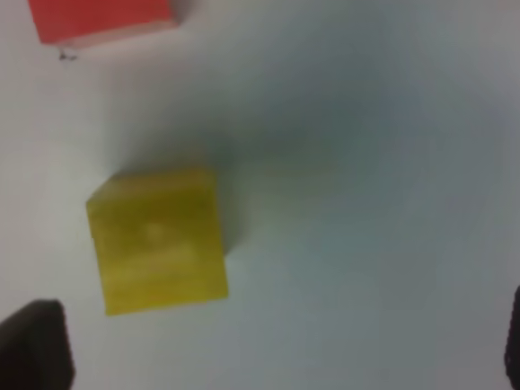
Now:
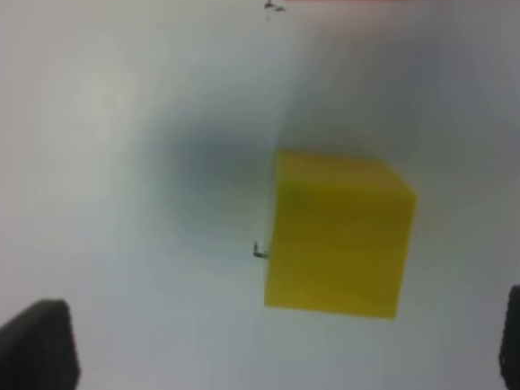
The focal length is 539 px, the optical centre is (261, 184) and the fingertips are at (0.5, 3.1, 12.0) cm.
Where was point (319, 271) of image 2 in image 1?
[147, 275]
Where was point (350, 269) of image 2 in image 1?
[174, 265]
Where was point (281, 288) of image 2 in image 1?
[118, 297]
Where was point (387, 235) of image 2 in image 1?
[197, 228]
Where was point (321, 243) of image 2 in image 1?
[141, 250]
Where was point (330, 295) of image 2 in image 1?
[163, 292]
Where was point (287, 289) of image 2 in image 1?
[125, 297]
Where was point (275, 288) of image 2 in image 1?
[113, 298]
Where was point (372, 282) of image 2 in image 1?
[197, 271]
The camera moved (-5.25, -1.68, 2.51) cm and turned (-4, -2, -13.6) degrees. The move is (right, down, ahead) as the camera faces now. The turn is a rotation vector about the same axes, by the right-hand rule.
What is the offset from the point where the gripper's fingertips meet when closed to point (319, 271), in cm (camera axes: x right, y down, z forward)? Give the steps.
Same point in image 1: (147, 275)
Lens distortion: small
Without the rotation = (147, 275) rotated by (4, 2, 13.6) degrees = (154, 210)
Parallax in x = 154 - 319 = -165 px
Pixels from centre = 154 - 261 = -107 px
Depth = (focal length * move right - pixels from centre * move ahead) / parallax = (539 * (-5.25) - (-107) * 2.51) / (-165) = (-2829.75 - (-268.57)) / (-165) = -2561.18 / (-165) = 15.5 cm
Right of the camera = (x - centre x) * depth / focal length = (319 - 261) * 15.5 / 539 = 1.7 cm
Down from the camera = (y - centre y) * depth / focal length = (271 - 184) * 15.5 / 539 = 2.5 cm
Offset = (right, down, depth) - fingertips = (1.7, 2.5, 15.5) - (0.5, 3.1, 12.0) = (1.2, -0.6, 3.5) cm
Would the fingertips close on that exact spot? no
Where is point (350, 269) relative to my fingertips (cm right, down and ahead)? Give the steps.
Same point in image 1: (174, 265)
Lens distortion: small
Without the rotation = (174, 265) rotated by (4, 2, 13.6) degrees = (182, 207)
Parallax in x = 182 - 350 = -168 px
Pixels from centre = 182 - 261 = -79 px
Depth = (focal length * move right - pixels from centre * move ahead) / parallax = (539 * (-5.25) - (-79) * 2.51) / (-168) = (-2829.75 - (-198.29)) / (-168) = -2631.46 / (-168) = 15.7 cm
Right of the camera = (x - centre x) * depth / focal length = (350 - 261) * 15.7 / 539 = 2.6 cm
Down from the camera = (y - centre y) * depth / focal length = (269 - 184) * 15.7 / 539 = 2.5 cm
Offset = (right, down, depth) - fingertips = (2.6, 2.5, 15.7) - (0.5, 3.1, 12.0) = (2.1, -0.6, 3.7) cm
Would the fingertips close on that exact spot? no
